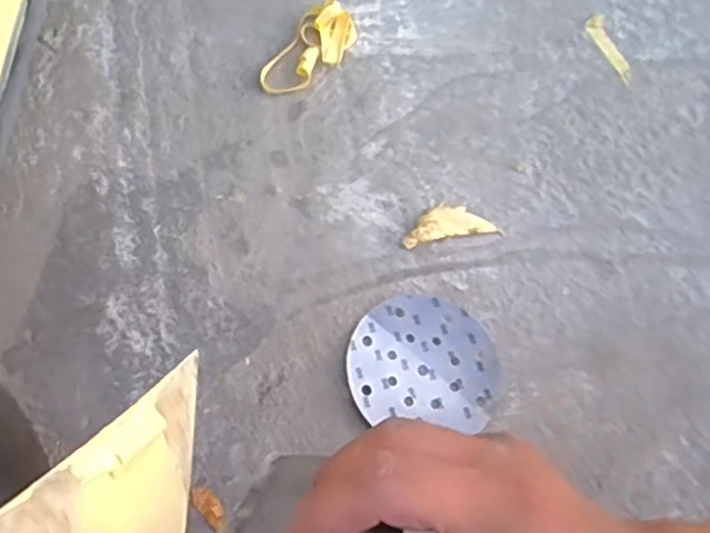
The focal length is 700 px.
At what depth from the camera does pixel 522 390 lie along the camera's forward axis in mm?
696

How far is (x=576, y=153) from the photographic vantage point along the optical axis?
742 mm

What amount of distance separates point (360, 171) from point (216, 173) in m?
0.151

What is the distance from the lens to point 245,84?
74.3 cm

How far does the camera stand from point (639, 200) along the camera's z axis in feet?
2.425

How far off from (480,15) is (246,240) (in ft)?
1.189

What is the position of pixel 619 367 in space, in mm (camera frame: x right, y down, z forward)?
(247, 93, 710)

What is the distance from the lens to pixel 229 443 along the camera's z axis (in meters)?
0.669

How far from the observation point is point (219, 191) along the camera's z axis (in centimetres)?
71.4

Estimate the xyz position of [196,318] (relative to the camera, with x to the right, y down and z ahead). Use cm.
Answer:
(-15.9, 5.0, 68.7)

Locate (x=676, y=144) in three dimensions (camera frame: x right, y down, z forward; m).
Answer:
(0.326, -0.128, 0.751)

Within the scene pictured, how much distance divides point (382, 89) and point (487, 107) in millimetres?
114

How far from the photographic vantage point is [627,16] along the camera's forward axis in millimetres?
779

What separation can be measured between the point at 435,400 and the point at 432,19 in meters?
0.409

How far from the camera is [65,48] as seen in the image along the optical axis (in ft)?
2.440

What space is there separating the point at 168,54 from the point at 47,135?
0.525 feet

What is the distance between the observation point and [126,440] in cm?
20.6

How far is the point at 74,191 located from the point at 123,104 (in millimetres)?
110
